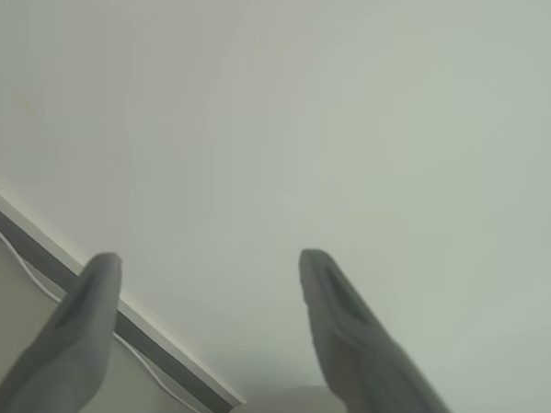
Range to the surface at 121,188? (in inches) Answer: Approx. 24.2 in
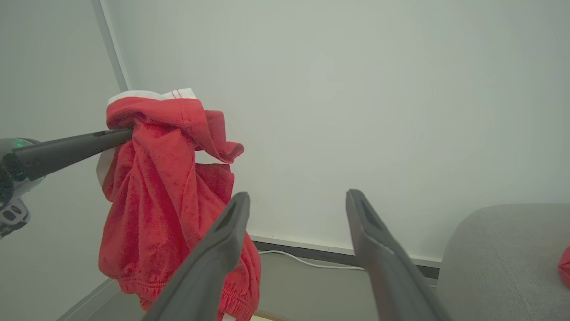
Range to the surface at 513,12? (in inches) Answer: Approx. 15.5 in
